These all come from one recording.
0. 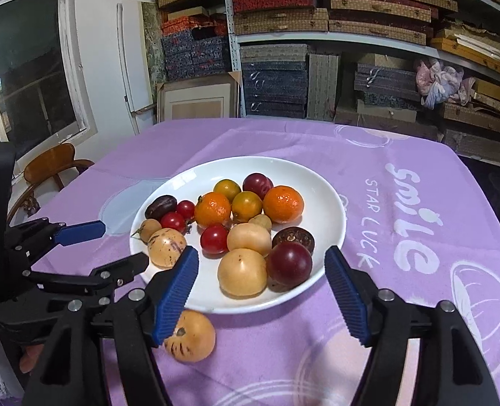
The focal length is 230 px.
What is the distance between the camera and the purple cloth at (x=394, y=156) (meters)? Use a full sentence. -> The depth at the purple cloth at (x=394, y=156) is 0.403 meters.
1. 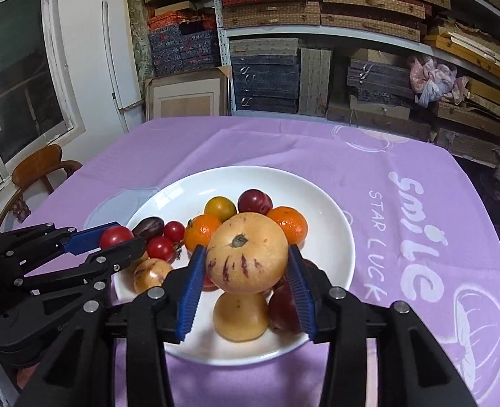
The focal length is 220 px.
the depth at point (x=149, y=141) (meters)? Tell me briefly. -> From the lens, point (x=149, y=141) is about 0.537 meters away.
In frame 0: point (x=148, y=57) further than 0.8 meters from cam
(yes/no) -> yes
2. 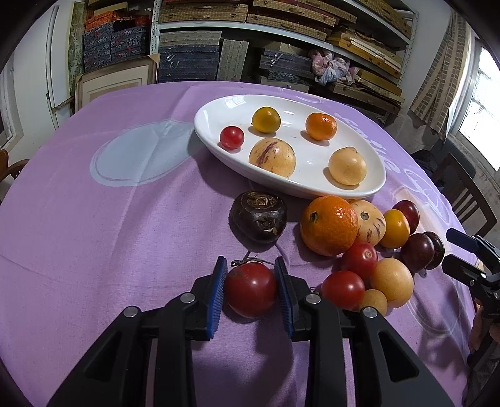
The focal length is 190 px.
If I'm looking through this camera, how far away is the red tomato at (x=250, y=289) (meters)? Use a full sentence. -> In this image, the depth of the red tomato at (x=250, y=289) is roughly 0.097 meters.
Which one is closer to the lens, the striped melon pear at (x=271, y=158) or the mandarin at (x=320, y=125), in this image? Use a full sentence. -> Of the mandarin at (x=320, y=125) and the striped melon pear at (x=271, y=158), the one nearer the lens is the striped melon pear.
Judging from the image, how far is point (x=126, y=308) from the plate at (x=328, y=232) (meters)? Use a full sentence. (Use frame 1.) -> The real-world distance between point (x=126, y=308) and the plate at (x=328, y=232) is approximately 0.215 meters.
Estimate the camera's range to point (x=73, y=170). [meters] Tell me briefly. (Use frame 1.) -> The depth of point (x=73, y=170) is 0.783 meters.
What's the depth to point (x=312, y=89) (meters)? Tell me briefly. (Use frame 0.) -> The photo places point (x=312, y=89) at a depth of 1.143 meters.
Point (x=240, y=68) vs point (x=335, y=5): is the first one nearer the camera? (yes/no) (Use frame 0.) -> no
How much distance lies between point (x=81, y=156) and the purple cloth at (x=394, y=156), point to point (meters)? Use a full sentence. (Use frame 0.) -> Measured point to point, point (x=81, y=156) and the purple cloth at (x=394, y=156) are 1.499 meters apart.
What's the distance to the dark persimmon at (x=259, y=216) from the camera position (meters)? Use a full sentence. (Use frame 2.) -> The estimated depth of the dark persimmon at (x=259, y=216) from the camera is 0.137 meters.
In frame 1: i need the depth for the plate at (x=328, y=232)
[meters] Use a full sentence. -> The plate at (x=328, y=232) has a depth from the camera of 0.237 meters.
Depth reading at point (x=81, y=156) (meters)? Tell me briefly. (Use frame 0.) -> The depth at point (x=81, y=156) is 1.077 meters.
